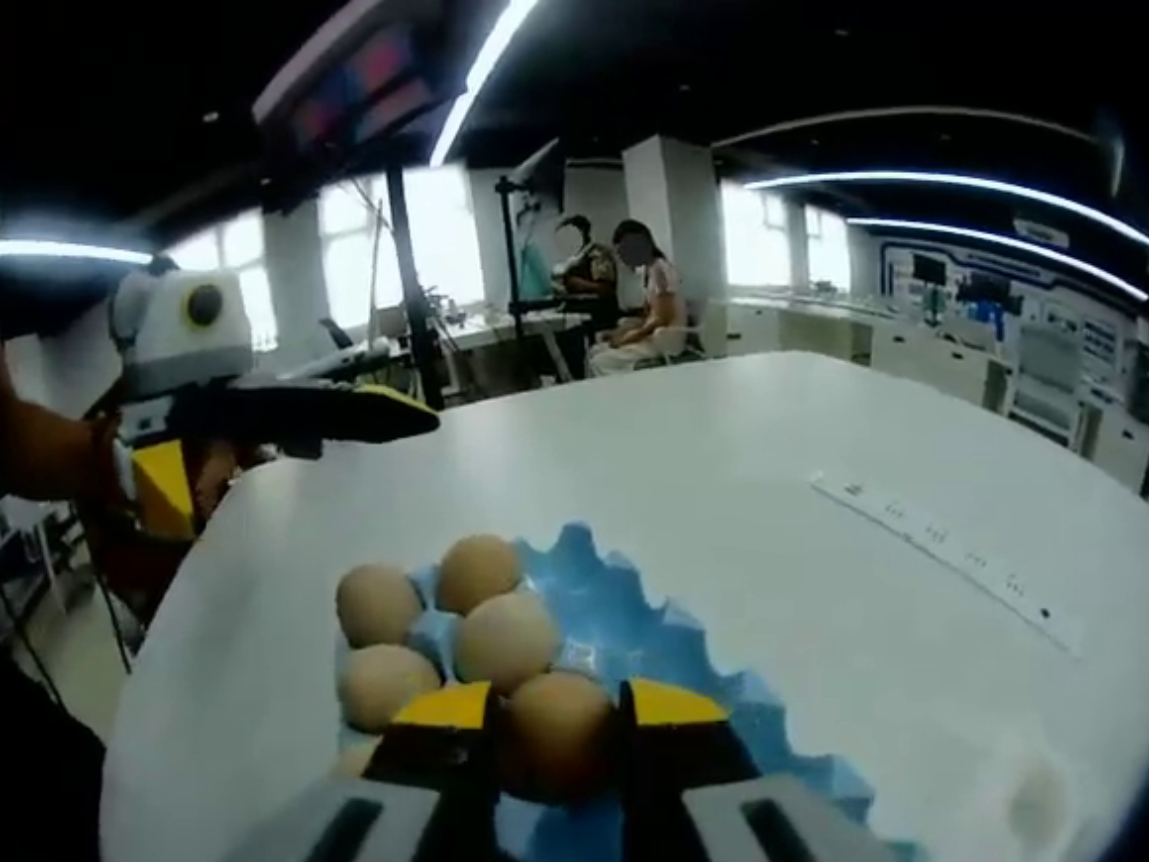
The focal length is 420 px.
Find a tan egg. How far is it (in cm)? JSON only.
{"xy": [482, 569], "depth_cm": 18.3}
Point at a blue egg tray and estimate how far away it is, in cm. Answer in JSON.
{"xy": [626, 643], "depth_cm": 16.4}
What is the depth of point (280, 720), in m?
0.149
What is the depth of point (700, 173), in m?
3.129
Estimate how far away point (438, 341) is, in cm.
74.0
